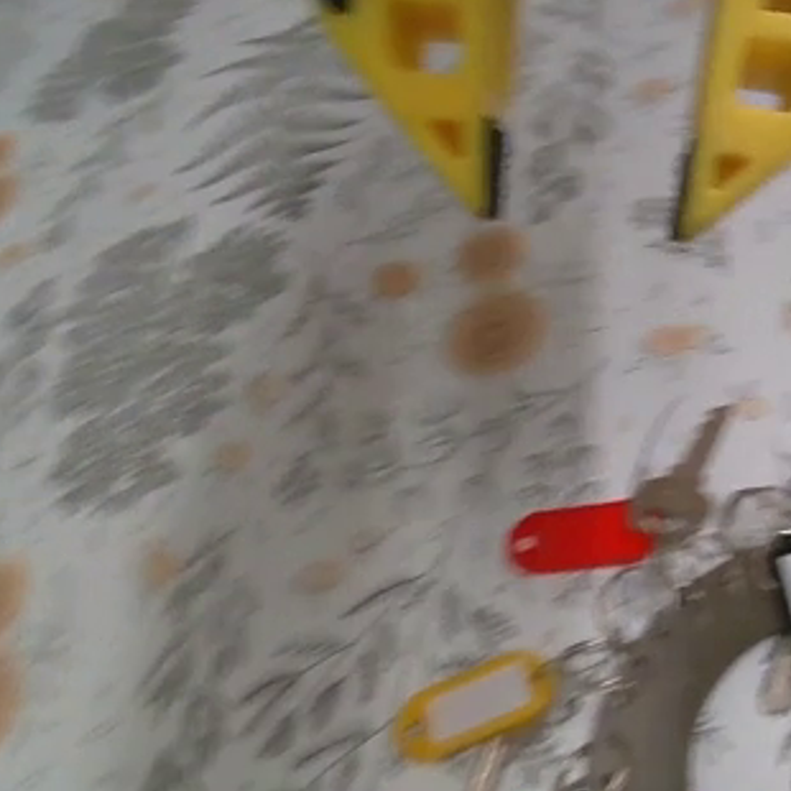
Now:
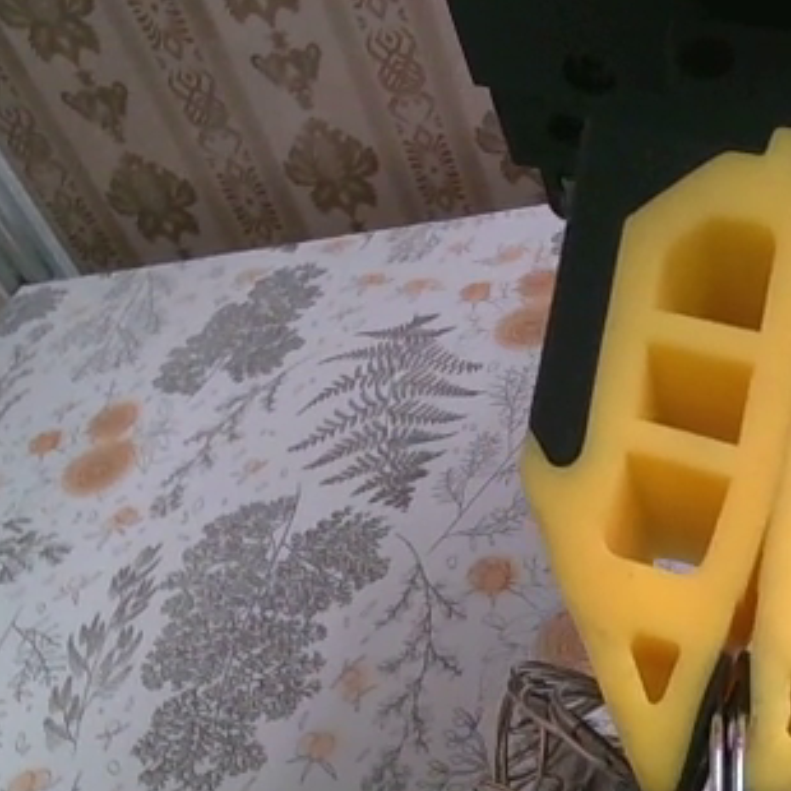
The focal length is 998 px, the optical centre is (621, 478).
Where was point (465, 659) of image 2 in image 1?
[374, 362]
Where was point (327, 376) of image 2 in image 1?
[212, 90]
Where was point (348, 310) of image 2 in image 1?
[229, 17]
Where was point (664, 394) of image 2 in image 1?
moved
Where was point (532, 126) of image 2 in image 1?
moved
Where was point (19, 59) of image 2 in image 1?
out of view
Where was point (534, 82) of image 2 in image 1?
moved
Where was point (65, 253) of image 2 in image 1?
out of view
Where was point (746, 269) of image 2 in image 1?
out of view
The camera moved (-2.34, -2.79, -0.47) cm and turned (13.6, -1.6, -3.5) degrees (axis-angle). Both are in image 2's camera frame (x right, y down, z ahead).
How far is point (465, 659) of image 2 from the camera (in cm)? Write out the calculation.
Same point in image 1: (374, 362)
Lens distortion: small
Corrected for the turn = (374, 362) rotated by (-13.6, 1.6, 3.5) degrees = (404, 586)
Shift in y = 586 − 659 = -73 px
Pixels from centre = 586 − 478 = 108 px
Depth = (focal length × move down − pixels from centre × move ahead) / shift = (998 × (-2.79) − 108 × (-0.47)) / (-73) = (-2784.42 − (-50.76)) / (-73) = -2733.66 / (-73) = 37.4 cm
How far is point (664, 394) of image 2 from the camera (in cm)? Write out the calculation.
Same point in image 1: it moved, so can't triangulate
Depth ≈ 10.1 cm
